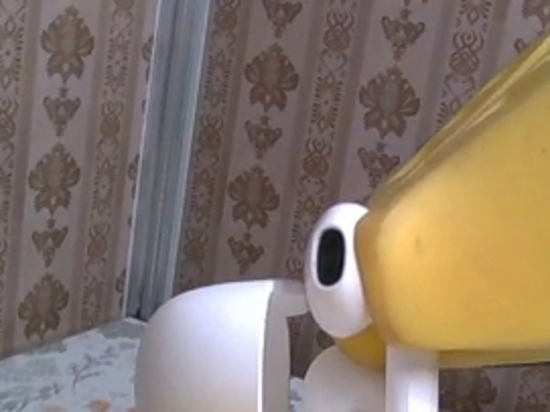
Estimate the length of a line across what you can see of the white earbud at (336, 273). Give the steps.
Physical size ≈ 1.5 cm
Edges: (334, 208), (339, 338)
Size in the image = √((339 − 334)² + (338 − 208)²) = 130 px
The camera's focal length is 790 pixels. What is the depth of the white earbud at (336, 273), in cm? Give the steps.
Distance from the camera = focal length × physical size ÷ size in the image = 790 × 1.5 ÷ 130 = 9.1 cm
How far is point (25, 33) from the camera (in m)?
0.717
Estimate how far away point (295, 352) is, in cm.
89.7
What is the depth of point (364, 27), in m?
0.814
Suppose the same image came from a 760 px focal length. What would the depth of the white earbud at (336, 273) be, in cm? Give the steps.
Distance from the camera = focal length × physical size ÷ size in the image = 760 × 1.5 ÷ 130 = 8.8 cm
